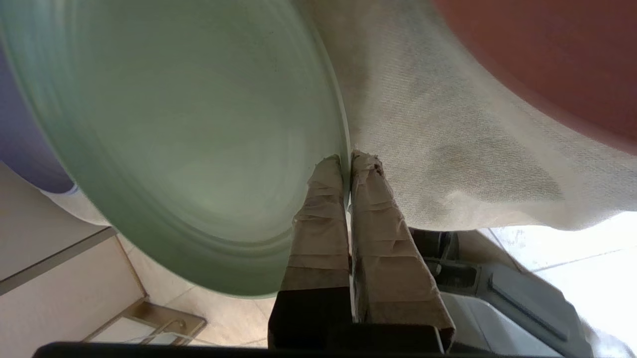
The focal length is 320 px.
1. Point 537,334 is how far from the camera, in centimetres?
Maybe 41.6 centimetres.
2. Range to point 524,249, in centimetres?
Its depth is about 61.7 centimetres.
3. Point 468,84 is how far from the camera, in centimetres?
11.1 centimetres, roughly.
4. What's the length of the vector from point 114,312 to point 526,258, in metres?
1.645 metres or so.
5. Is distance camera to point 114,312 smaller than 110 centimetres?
No.
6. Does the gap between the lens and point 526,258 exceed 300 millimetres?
Yes.
